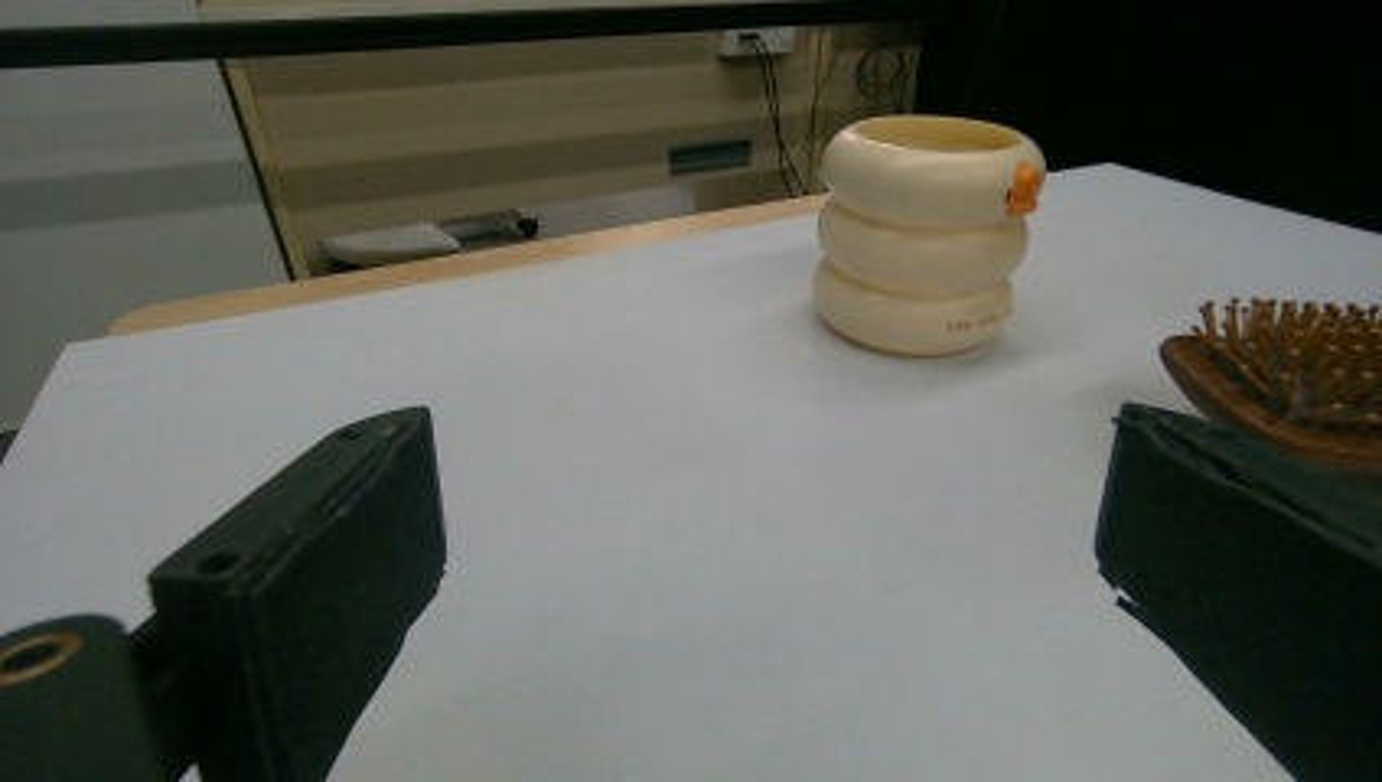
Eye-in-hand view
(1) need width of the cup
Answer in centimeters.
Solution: 9.5cm.
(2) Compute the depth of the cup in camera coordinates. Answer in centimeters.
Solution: 31.6cm.
